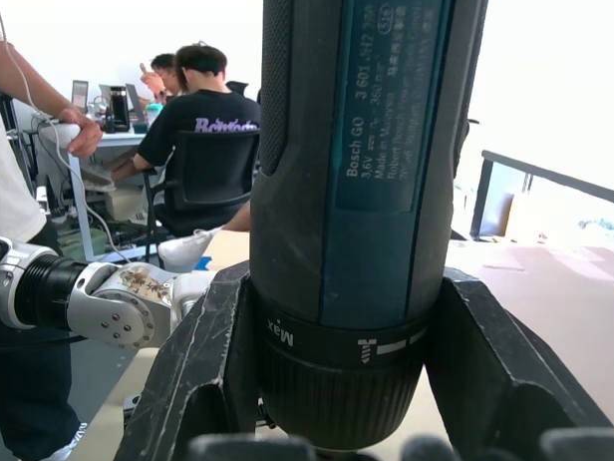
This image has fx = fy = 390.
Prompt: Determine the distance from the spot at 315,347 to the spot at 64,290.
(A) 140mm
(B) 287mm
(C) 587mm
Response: B

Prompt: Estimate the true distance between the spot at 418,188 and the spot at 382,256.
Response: 12mm

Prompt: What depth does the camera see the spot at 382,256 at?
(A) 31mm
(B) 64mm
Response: B

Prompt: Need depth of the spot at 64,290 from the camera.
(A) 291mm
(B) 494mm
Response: A

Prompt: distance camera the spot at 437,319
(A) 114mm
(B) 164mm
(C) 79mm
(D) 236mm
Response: C

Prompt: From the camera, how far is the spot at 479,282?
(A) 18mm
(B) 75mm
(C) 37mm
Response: B

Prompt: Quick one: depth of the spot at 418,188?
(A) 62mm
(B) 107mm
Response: A

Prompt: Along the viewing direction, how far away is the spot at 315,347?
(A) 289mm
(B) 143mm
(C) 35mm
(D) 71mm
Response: D

